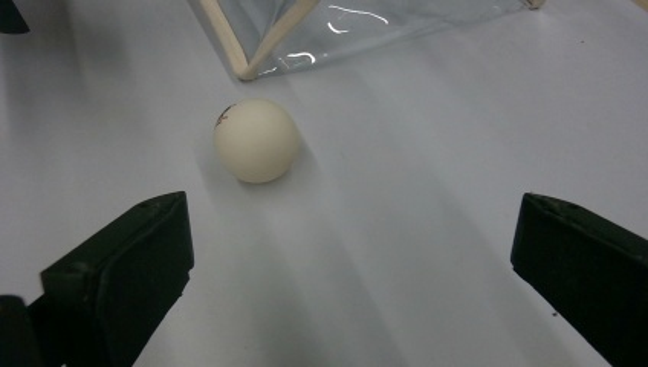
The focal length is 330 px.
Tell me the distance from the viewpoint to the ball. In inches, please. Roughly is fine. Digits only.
6
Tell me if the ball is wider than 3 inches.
No
